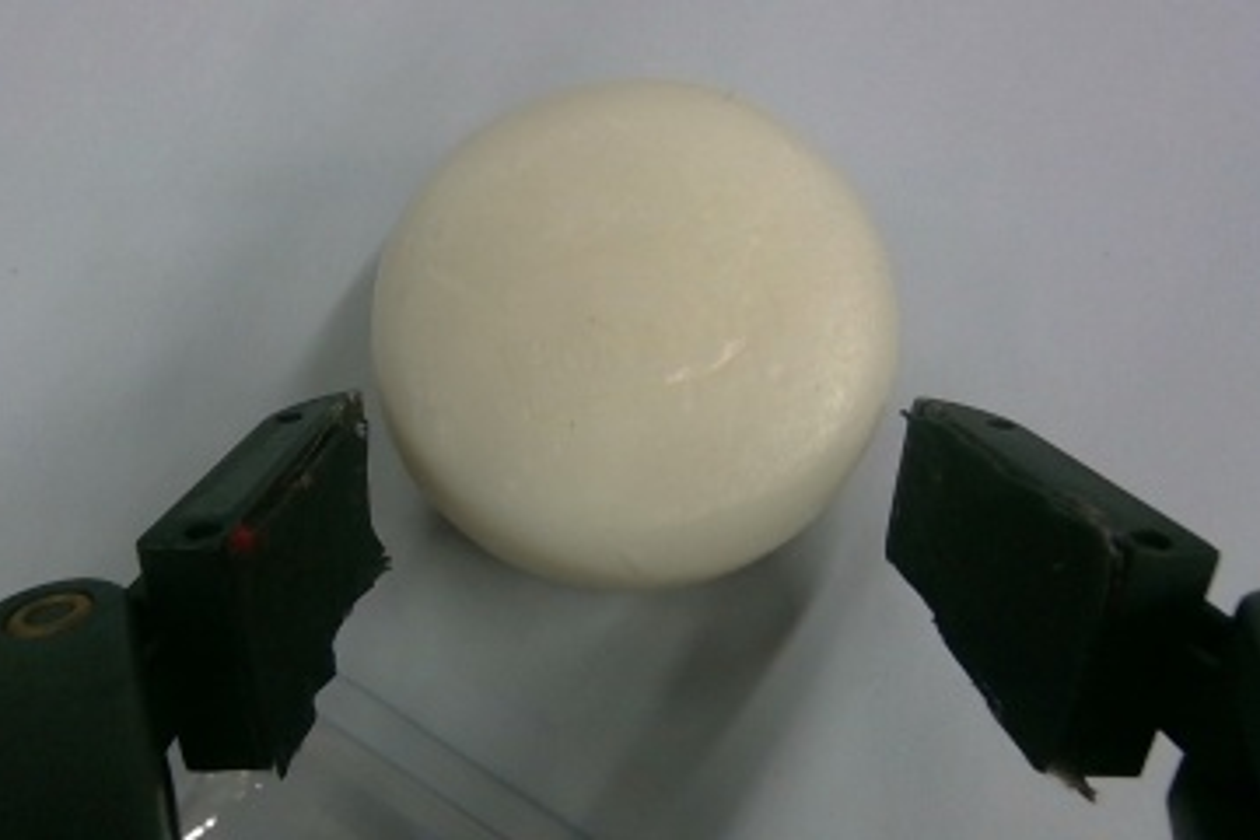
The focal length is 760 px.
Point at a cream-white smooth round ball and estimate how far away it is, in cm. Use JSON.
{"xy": [638, 313], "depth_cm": 9.0}
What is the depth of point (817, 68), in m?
0.135
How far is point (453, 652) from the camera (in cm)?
11.9
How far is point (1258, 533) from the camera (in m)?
0.122
